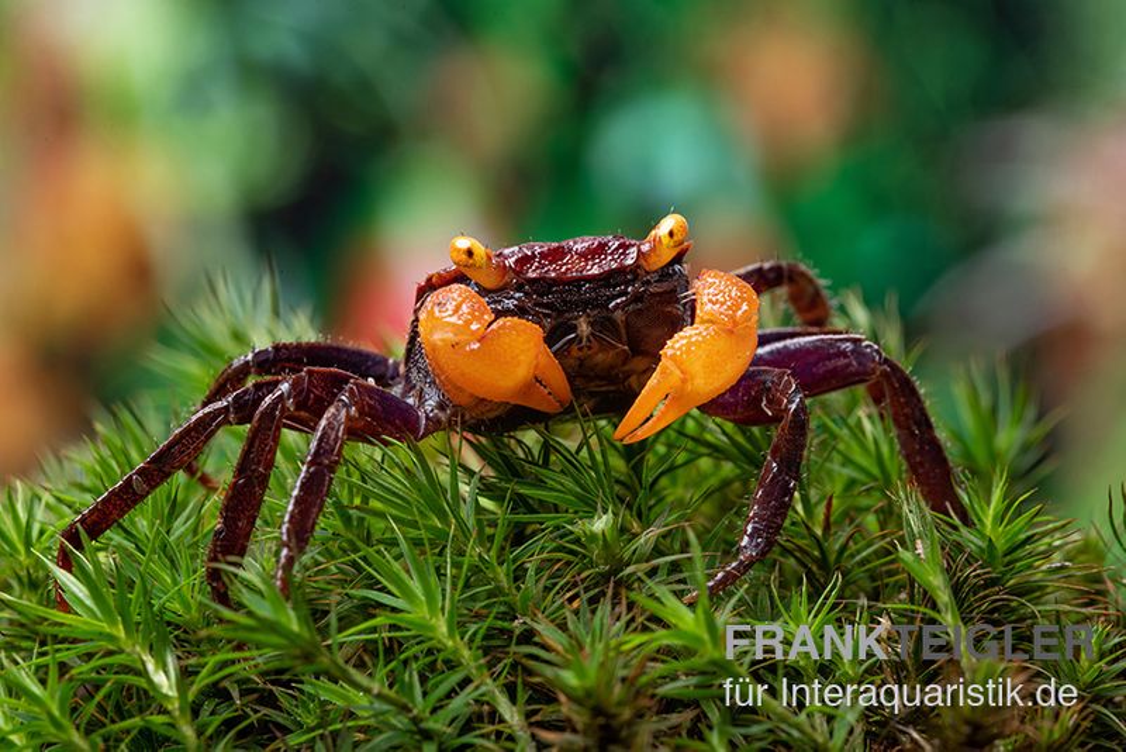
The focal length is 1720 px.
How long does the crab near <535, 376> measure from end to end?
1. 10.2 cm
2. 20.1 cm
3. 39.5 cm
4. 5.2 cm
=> 4
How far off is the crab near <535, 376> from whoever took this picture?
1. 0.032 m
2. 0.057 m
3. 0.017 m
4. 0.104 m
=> 4
